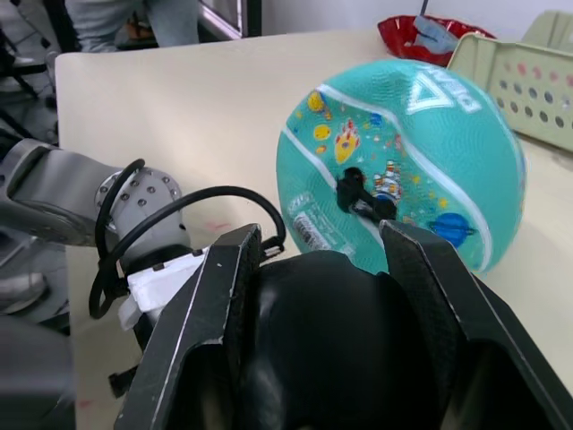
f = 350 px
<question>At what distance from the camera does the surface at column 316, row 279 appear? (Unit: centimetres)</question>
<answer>7.6 cm.</answer>
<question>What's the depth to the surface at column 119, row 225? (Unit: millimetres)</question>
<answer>221 mm.</answer>
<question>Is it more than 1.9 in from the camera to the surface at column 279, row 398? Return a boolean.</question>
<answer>True</answer>
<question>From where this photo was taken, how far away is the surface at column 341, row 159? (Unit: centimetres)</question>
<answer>21.8 cm.</answer>
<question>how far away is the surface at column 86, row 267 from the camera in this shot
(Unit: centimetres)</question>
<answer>28.8 cm.</answer>
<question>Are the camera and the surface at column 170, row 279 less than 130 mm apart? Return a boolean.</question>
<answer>False</answer>
